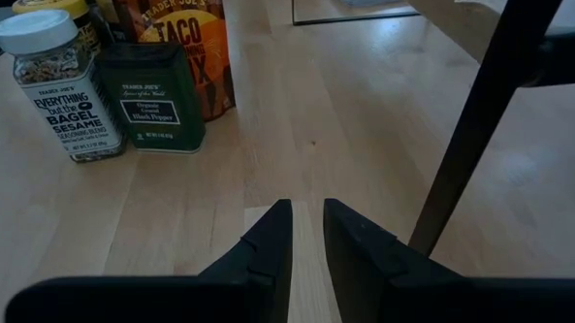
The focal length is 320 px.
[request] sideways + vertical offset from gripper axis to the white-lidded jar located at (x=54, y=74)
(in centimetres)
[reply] Go 15.9cm left and 3.5cm up.
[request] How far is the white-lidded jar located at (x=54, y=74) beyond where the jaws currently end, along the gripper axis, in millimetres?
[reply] Close to 118mm.
